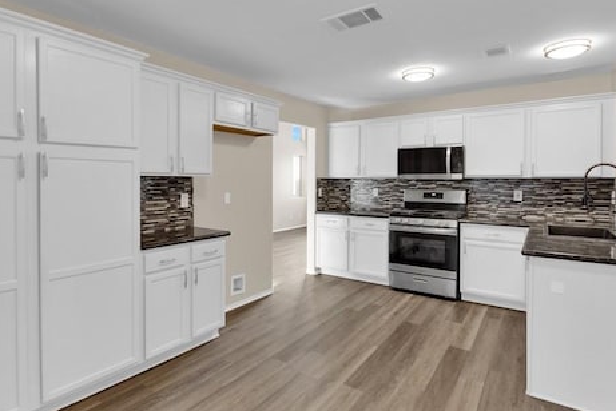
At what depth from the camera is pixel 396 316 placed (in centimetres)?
386

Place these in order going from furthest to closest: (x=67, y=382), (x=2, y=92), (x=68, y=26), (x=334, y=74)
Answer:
(x=334, y=74) → (x=68, y=26) → (x=67, y=382) → (x=2, y=92)

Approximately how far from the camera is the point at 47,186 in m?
1.97

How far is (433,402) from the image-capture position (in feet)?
7.87

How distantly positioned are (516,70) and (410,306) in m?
2.82

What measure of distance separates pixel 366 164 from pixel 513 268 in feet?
7.31

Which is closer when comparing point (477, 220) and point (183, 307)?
point (183, 307)

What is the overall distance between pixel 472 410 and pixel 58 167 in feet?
9.46

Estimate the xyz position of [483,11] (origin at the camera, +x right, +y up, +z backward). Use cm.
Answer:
(123, 139, -256)

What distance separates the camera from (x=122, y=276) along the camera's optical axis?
2.39m

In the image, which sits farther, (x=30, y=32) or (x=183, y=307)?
(x=183, y=307)

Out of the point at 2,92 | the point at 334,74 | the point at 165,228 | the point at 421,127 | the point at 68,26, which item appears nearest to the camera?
the point at 2,92

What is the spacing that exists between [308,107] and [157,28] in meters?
2.84

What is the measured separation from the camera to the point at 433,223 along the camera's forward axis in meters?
4.46

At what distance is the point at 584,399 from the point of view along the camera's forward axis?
92.0 inches

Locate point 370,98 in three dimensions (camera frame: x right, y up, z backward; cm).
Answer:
(89, 156, -516)

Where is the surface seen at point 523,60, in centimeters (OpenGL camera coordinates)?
(212, 145, -363)

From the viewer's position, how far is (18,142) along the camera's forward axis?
1843 mm

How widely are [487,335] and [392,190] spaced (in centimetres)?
247

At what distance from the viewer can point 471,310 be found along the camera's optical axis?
4114 mm

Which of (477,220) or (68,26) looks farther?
(477,220)

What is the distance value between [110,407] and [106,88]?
2.02 meters

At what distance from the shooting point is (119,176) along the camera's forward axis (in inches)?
92.2
